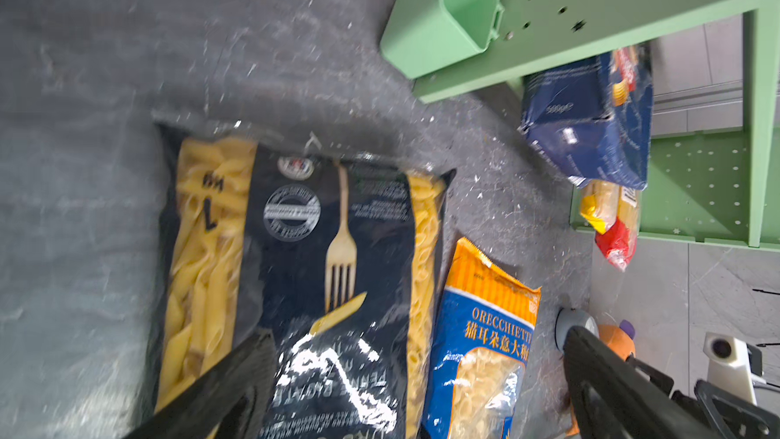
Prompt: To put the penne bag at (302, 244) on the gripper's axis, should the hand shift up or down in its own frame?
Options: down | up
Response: down

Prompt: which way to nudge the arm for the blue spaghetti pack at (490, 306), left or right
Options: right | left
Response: right

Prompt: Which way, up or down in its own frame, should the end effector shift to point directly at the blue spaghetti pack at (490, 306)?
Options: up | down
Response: down

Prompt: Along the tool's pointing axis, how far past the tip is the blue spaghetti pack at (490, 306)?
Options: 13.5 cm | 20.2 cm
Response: 20.2 cm

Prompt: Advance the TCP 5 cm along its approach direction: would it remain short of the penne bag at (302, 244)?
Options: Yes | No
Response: Yes

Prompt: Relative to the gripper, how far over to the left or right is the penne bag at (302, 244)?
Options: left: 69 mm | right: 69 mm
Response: left: 69 mm

